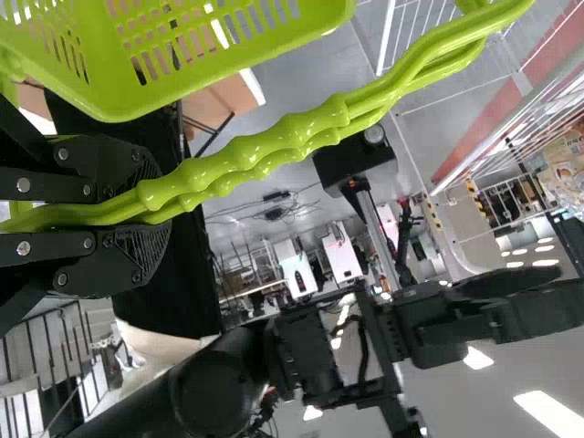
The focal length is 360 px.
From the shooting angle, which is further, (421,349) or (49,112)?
(49,112)

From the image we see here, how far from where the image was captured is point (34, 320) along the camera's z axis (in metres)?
5.74

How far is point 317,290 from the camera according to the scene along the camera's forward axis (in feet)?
19.66

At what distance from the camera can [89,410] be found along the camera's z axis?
5688mm

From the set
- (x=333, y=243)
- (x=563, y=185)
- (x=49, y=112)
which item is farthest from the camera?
(x=333, y=243)

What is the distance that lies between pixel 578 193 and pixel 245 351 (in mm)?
547

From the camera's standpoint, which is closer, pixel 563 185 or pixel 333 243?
pixel 563 185

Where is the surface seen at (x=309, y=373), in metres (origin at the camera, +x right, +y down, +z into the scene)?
(0.017, 0.144, 0.324)

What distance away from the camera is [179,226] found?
1214mm

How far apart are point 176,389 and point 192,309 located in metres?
0.96

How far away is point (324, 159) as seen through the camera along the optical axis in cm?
267.0

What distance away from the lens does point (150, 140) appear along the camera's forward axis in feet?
3.82

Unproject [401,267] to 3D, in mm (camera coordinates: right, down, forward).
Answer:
(765, 363, 2480)

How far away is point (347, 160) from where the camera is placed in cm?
258.8

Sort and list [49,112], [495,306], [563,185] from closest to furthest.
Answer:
[495,306] < [563,185] < [49,112]

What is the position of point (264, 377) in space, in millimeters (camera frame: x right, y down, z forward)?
(-25, 150, 330)

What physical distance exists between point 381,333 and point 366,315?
20 mm

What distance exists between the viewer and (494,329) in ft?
0.83

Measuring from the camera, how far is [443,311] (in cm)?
29.7

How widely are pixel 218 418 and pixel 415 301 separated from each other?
0.19 metres

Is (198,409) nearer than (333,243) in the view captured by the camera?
Yes

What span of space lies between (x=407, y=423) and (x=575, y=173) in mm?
456

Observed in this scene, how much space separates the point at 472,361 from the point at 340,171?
10.866 ft
